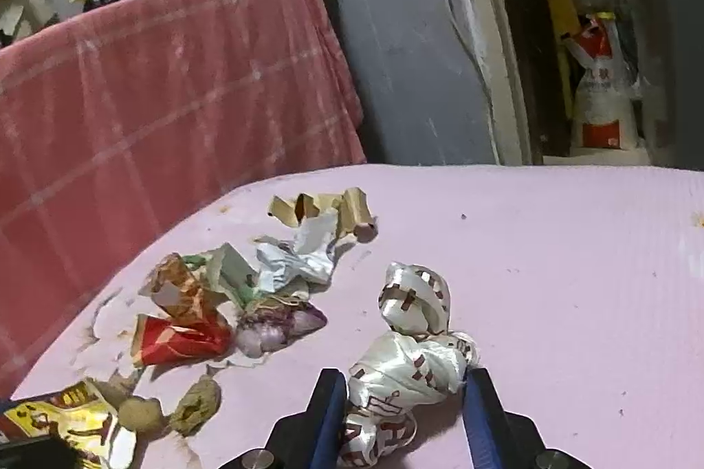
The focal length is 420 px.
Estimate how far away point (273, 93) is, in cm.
49.5
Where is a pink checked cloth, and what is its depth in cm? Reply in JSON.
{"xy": [140, 112], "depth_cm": 34.1}
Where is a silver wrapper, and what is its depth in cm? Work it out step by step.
Location: (415, 364)
Edges: (361, 357), (454, 392)
Size in pixels = √((454 − 361)² + (392 − 357)²) = 99 px
Physical size ≈ 2.8 cm
Distance from the camera = focal length × physical size ÷ size in pixels = 420 × 2.8 ÷ 99 = 11.9 cm
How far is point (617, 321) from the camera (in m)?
0.138
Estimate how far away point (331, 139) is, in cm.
60.2
